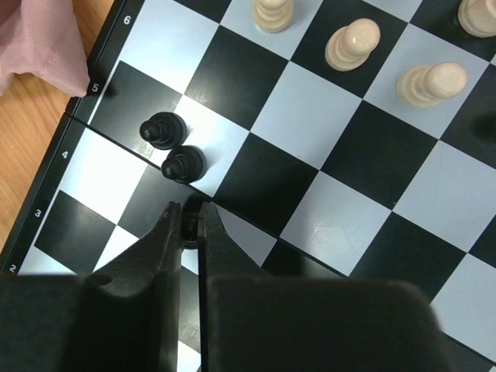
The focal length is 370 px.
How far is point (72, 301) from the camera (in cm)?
3.3
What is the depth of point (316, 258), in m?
0.151
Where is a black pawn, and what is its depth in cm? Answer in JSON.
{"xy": [164, 128], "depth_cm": 14.7}
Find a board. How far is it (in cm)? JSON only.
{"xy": [365, 186], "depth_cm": 14.4}
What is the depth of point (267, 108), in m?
0.149
